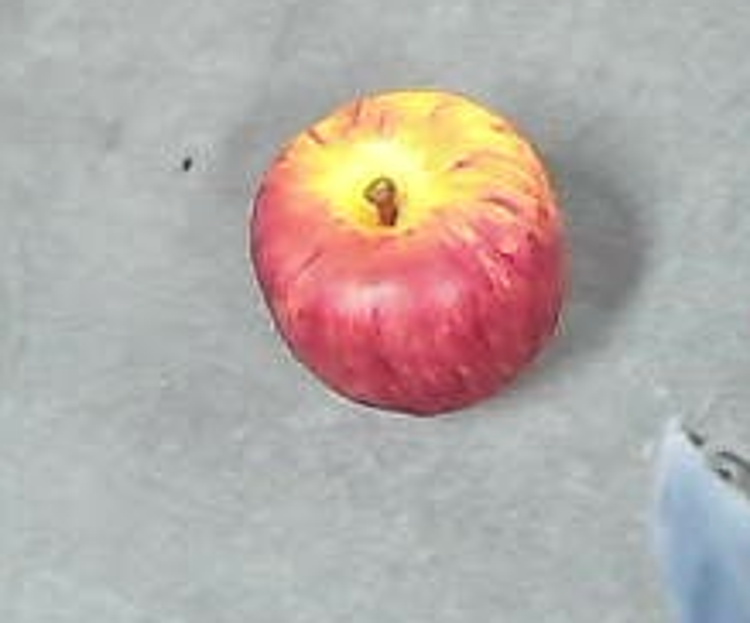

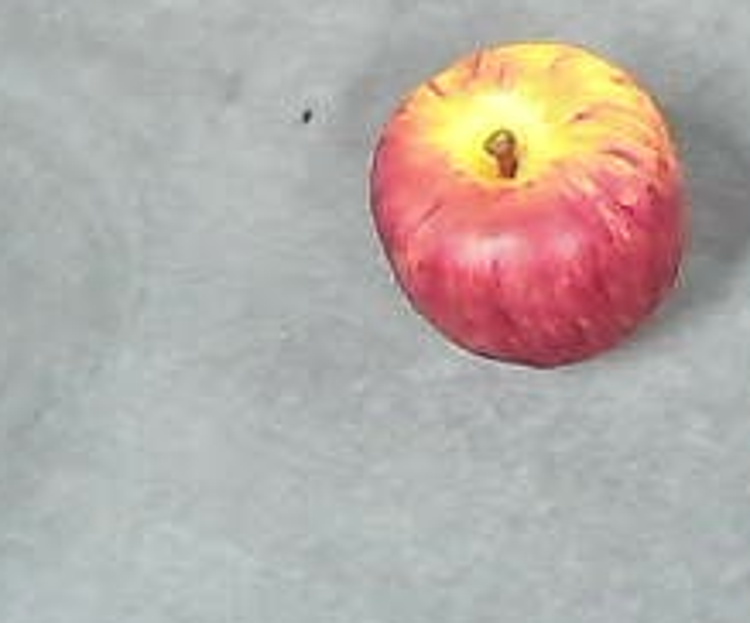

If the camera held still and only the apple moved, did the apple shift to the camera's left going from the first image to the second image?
no
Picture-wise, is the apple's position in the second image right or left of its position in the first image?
right
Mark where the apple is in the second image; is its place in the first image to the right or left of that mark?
left
